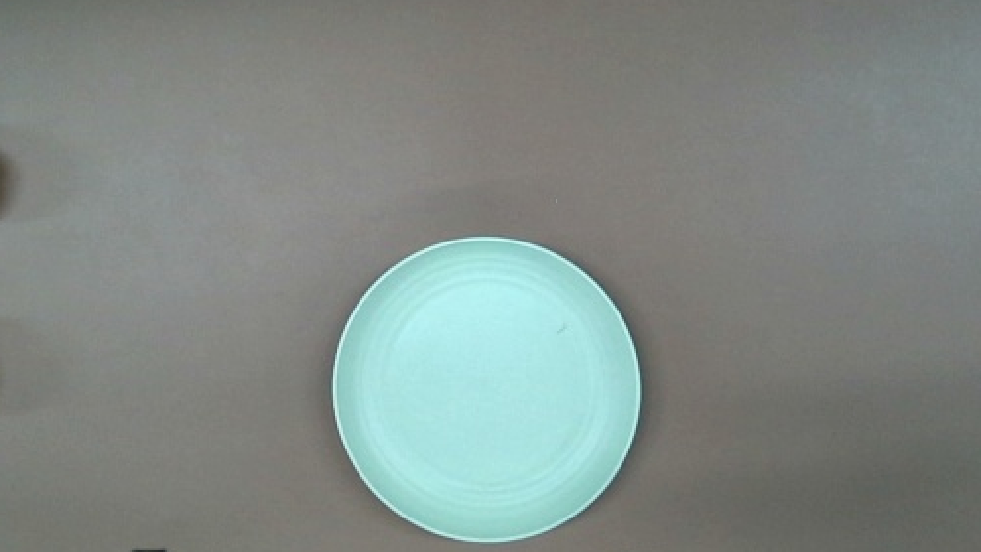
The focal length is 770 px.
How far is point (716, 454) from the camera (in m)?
0.568
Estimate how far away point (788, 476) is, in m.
0.564
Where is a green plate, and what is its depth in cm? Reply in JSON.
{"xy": [489, 367], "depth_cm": 57.8}
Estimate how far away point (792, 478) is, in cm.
56.4
